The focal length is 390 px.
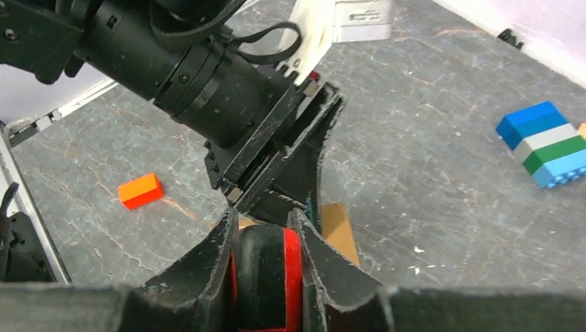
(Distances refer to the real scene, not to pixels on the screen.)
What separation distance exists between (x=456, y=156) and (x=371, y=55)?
0.695 feet

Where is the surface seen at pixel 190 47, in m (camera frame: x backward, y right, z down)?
(-0.211, -0.057, -0.065)

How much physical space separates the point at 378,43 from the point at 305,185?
44.2 cm

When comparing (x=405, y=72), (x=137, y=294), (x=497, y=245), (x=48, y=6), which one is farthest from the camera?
(x=405, y=72)

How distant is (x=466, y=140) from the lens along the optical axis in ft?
1.74

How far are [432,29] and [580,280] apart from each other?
412mm

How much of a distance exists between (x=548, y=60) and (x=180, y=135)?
56.4cm

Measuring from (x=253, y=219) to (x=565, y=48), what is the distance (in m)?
0.57

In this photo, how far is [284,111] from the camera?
0.767ft

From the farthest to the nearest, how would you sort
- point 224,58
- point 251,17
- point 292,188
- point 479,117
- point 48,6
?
point 251,17, point 479,117, point 292,188, point 224,58, point 48,6

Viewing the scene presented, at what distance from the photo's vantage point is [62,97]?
0.66 m

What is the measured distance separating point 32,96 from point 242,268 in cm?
70.7

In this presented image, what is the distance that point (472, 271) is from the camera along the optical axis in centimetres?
44.3

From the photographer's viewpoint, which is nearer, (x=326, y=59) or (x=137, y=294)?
(x=137, y=294)

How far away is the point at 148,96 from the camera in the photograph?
22.0cm

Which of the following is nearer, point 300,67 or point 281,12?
point 300,67

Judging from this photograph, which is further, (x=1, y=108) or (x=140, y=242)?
(x=1, y=108)

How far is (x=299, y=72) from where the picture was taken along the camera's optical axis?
23.7 cm

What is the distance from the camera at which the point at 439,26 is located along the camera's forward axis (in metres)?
0.65

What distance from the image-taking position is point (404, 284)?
1.442ft

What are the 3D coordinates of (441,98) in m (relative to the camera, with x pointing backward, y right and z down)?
(-0.569, 0.212, -0.096)

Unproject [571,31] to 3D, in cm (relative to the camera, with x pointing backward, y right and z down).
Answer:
(-57.0, 39.2, -18.9)

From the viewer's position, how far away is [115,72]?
0.21 m
